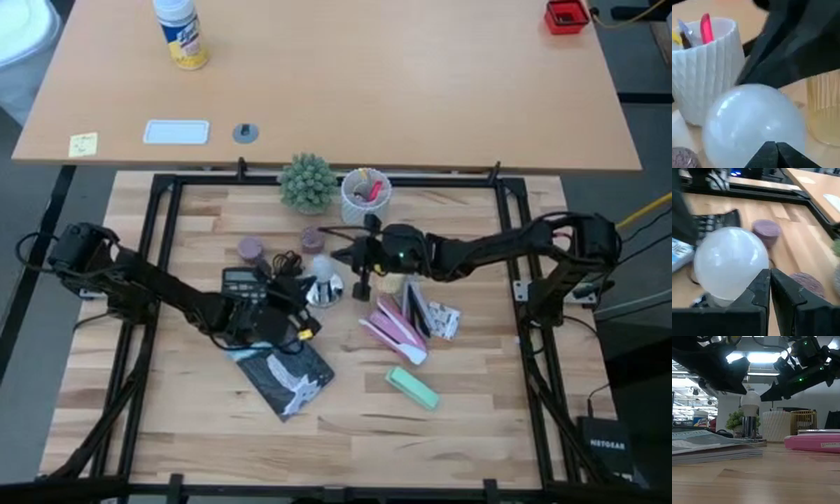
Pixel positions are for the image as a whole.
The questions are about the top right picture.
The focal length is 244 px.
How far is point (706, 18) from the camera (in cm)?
33.6
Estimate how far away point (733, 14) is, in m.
0.838
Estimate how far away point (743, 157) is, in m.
0.122
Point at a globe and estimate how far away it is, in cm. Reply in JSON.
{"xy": [752, 127], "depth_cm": 12.4}
